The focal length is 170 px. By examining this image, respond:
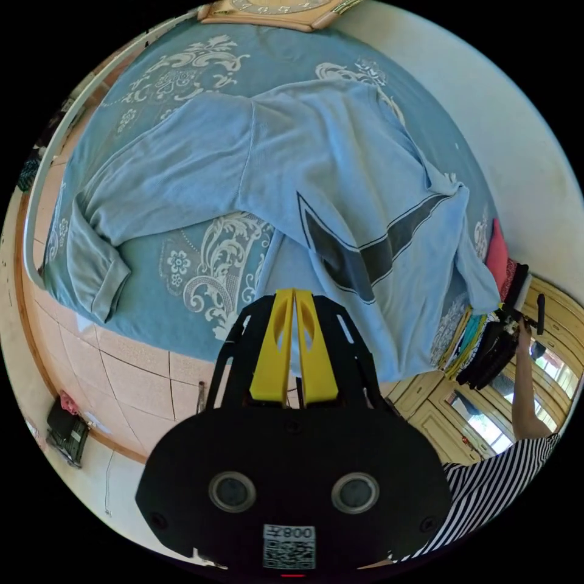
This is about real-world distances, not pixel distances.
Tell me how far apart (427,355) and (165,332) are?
0.748 meters

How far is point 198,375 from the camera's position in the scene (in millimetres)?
869

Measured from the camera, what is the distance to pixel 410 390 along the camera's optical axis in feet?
4.837

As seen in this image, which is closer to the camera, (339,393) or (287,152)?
(339,393)

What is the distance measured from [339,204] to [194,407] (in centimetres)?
142.9

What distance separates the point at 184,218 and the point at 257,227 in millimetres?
107

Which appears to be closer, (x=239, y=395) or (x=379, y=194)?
(x=239, y=395)

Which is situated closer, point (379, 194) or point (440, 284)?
point (379, 194)

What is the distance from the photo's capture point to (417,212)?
11.21 inches

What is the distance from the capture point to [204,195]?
18.7 cm

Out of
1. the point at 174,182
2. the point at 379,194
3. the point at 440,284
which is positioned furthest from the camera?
the point at 440,284

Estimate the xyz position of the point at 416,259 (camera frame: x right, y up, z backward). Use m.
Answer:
(0.279, 0.087, -0.326)

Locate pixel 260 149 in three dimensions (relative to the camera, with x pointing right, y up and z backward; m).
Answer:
(-0.047, 0.203, -0.179)

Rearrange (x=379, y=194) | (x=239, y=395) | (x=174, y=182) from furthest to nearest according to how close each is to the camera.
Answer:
(x=379, y=194)
(x=174, y=182)
(x=239, y=395)

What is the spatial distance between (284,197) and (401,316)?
36.6 centimetres

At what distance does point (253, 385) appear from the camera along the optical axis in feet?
0.209

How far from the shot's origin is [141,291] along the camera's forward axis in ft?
0.685

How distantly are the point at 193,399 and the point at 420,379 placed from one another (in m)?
2.119

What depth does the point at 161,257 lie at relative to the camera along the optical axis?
20.3 cm

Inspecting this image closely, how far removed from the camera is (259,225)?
229 millimetres

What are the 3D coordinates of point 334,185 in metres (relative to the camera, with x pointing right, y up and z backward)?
(0.062, 0.175, -0.229)

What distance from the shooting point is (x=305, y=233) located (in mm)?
212
